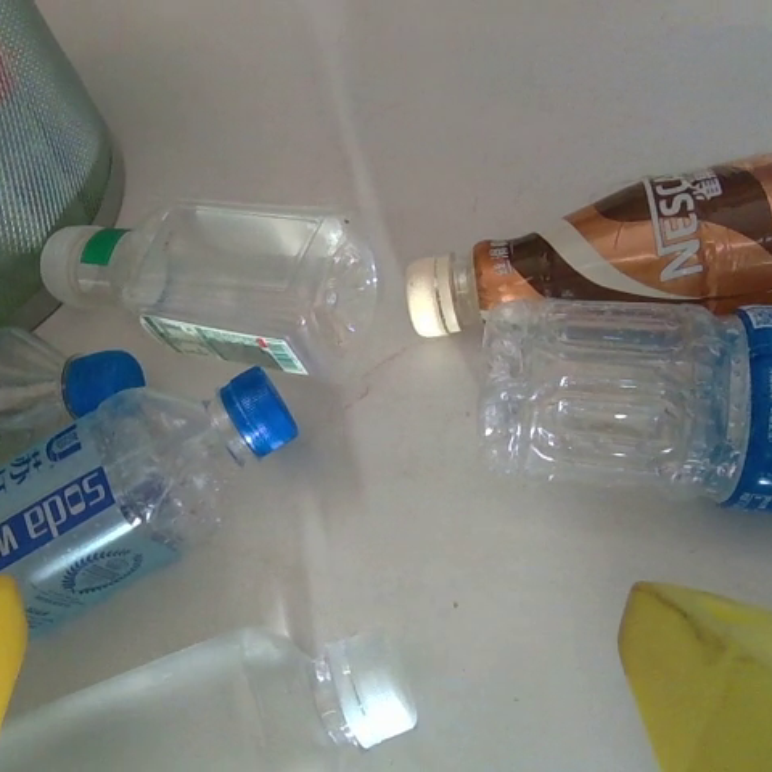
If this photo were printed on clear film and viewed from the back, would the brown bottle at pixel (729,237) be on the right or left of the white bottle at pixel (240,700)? Left.
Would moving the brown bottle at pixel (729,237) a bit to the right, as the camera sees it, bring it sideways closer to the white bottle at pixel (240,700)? No.
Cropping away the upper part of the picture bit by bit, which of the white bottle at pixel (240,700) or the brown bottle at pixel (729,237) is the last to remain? The white bottle.
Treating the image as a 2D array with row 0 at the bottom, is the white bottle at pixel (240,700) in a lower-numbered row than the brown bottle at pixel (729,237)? Yes.
